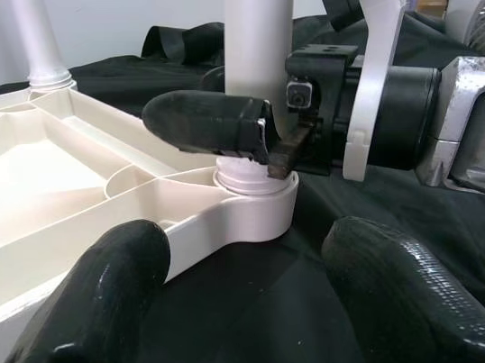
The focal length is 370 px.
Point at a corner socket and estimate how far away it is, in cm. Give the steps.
Position in the image: (256, 185)
Edges: (215, 168), (285, 188)
Span in the image = sqrt((285 - 215)^2 + (188 - 168)^2) = 73 px
True span: about 4.1 cm
Depth = focal length * true span / span in the image = 370 * 4.1 / 73 = 20.8 cm
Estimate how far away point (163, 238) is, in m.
0.102
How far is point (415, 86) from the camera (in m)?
0.149
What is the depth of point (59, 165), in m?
0.307
